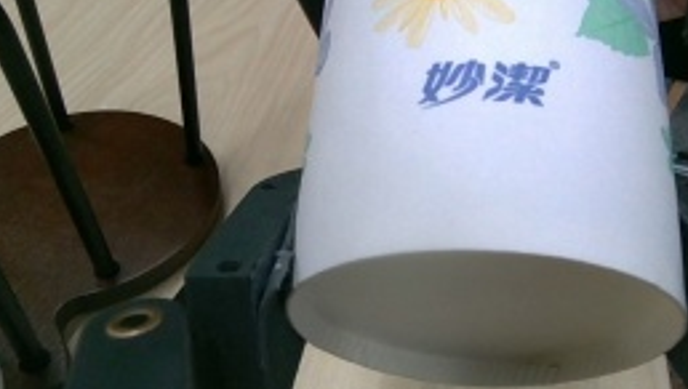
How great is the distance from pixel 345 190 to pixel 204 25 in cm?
33.6

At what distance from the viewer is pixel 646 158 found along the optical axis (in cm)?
5.8

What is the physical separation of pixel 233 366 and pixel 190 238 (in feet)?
0.558

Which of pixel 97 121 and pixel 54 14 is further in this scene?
pixel 54 14

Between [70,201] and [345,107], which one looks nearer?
[345,107]

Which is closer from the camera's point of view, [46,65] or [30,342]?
[30,342]

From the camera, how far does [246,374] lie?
0.071 m

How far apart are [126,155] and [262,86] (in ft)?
0.297

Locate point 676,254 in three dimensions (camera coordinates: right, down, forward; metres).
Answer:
(0.035, 0.006, 0.058)

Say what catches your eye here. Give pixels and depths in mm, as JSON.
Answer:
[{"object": "paper cup", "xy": [489, 107], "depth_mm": 57}]

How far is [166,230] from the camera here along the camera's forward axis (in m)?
0.237

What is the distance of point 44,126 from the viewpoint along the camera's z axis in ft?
0.559

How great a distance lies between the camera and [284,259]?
7.3 cm

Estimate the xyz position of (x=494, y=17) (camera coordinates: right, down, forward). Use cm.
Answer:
(1.7, -2.0, 6.2)

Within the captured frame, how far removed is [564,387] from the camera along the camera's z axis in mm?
205

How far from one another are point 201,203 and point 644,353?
202 mm

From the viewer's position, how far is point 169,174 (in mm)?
259

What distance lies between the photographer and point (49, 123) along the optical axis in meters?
0.172
